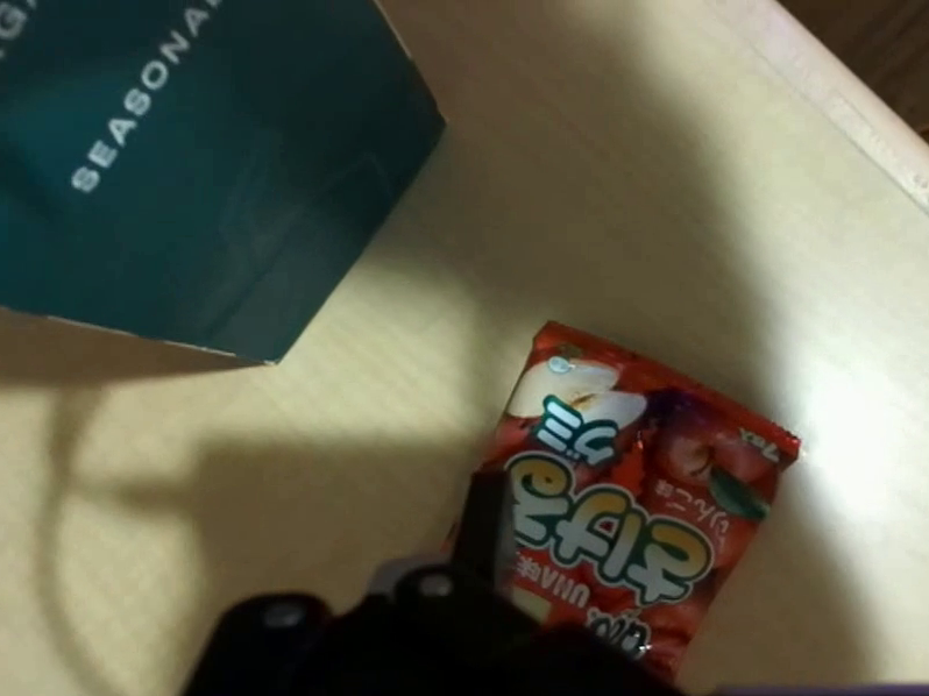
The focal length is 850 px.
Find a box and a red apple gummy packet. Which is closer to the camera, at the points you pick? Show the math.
Box: at (133, 161), depth ≈ 18.4 cm
Red apple gummy packet: at (645, 463), depth ≈ 29.4 cm
Comparison: 18.4 < 29.4
Closer: box
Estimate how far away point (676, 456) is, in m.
0.295
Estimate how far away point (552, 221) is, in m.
0.317
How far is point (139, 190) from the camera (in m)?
0.191
